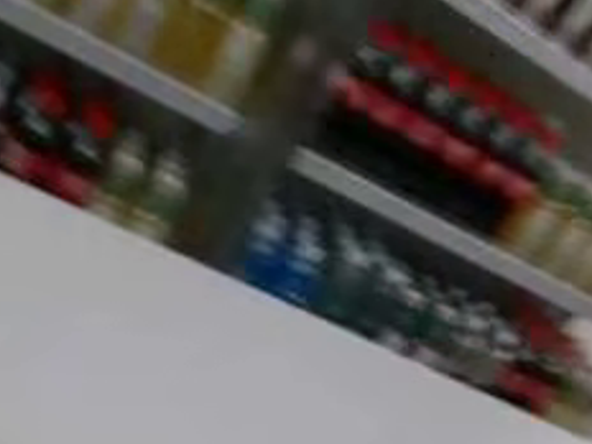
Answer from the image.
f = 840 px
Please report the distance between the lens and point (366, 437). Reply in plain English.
Its depth is about 0.47 metres.
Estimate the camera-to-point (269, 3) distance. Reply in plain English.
1.37 metres.
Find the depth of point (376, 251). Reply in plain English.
Its depth is about 1.62 metres.
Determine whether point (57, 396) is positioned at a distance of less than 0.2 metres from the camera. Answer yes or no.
no
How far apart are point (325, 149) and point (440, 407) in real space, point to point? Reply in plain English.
That's roughly 0.91 metres.
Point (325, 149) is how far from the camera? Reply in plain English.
Roughly 1.44 metres.
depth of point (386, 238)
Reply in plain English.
It's 1.72 metres away.
